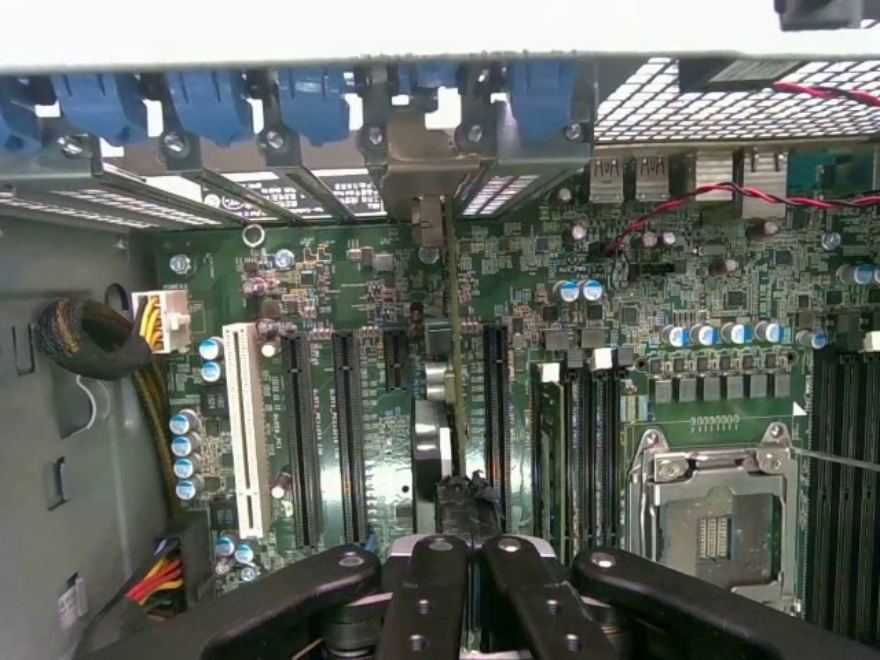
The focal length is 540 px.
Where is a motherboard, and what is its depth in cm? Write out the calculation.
Position in the image: (624, 391)
Endpoints: (168, 375), (813, 401)
Size in pixels = sqrt((813 - 168)^2 + (401 - 375)^2) = 646 px
True size: about 27.5 cm
Distance = focal length * true size / size in pixels = 540 * 27.5 / 646 = 23.0 cm
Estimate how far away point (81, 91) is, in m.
0.094
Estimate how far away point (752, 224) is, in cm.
22.5
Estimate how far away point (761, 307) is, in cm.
22.9
